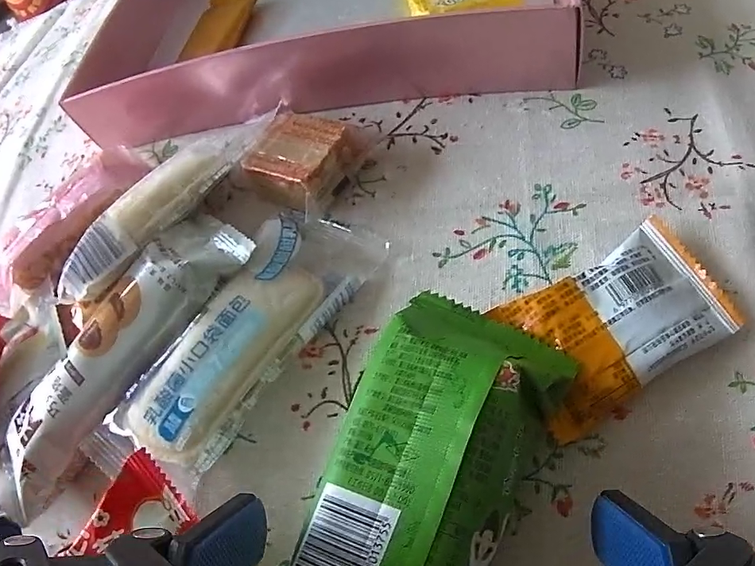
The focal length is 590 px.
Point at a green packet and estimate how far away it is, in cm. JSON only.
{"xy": [421, 454], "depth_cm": 14.5}
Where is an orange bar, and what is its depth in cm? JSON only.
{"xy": [222, 21], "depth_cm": 28.2}
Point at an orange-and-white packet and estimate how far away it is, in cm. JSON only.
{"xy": [636, 319], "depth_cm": 17.7}
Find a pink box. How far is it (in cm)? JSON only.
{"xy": [350, 72], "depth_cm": 23.3}
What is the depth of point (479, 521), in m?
0.144
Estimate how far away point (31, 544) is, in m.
0.077
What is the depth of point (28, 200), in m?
0.288
